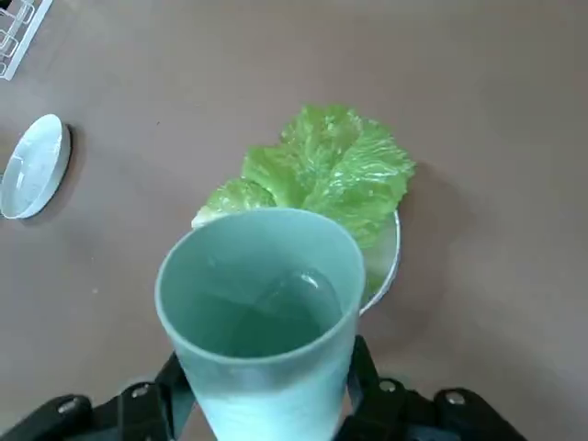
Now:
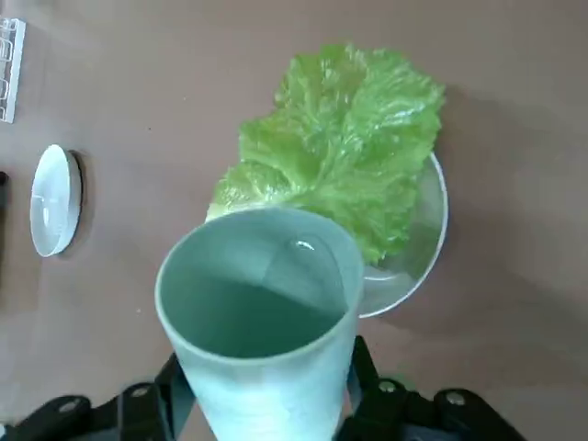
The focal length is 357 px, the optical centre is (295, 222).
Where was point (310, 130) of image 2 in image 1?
[304, 167]
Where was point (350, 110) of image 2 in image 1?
[340, 161]
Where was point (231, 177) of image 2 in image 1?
[228, 189]
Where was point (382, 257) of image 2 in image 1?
hidden
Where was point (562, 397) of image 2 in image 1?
hidden
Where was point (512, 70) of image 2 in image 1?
[469, 163]
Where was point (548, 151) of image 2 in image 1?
[482, 231]
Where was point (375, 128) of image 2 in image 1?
[356, 180]
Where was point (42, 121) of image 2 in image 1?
[44, 89]
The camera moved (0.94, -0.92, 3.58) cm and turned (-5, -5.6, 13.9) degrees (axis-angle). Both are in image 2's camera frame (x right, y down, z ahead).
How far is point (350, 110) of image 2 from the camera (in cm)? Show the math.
Match in image 1: (340, 161)
Lens distortion: small
Corrected for the turn = (340, 161) rotated by (5, 5.6, -13.9) degrees = (356, 114)
Shift in x = 356 - 350 = 6 px, too small to triangulate
Depth by eye ≈ 18.3 cm
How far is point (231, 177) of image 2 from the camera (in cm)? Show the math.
Match in image 1: (228, 189)
Lens distortion: small
Corrected for the turn = (228, 189) rotated by (5, 5.6, -13.9) degrees = (253, 171)
Shift in x = 253 - 231 = 22 px
Pixels from centre = 253 - 295 = -42 px
Depth = (focal length · move right - pixels from centre · move ahead) / shift = (357 · 0.94 - (-42) · 3.58) / 22 = (335.58 - (-150.36)) / 22 = 485.94 / 22 = 22.1 cm
